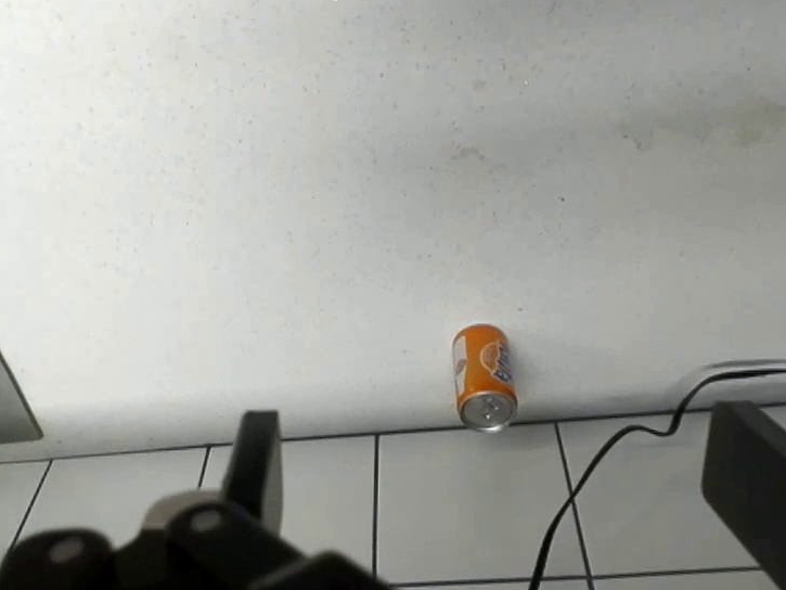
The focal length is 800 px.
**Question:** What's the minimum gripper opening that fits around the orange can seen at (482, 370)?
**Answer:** 5 cm.

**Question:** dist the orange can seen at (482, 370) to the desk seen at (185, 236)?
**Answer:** 31 cm.

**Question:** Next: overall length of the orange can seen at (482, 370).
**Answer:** 11 cm.

